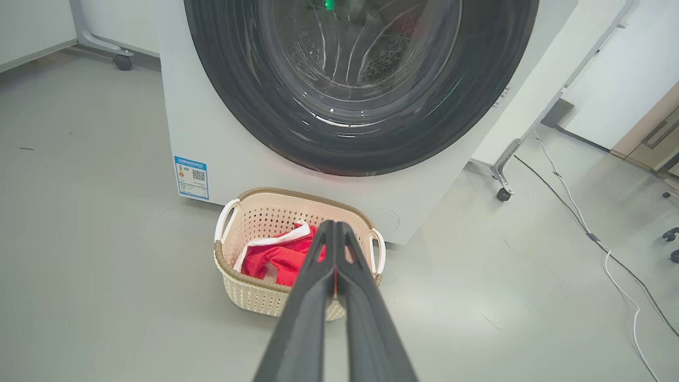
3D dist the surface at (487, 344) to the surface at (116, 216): 0.932 m
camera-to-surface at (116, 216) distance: 0.491 m
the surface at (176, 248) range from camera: 0.507 m
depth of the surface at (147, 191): 0.557 m
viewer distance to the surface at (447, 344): 0.654 m
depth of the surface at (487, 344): 0.696 m
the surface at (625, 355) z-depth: 0.831 m
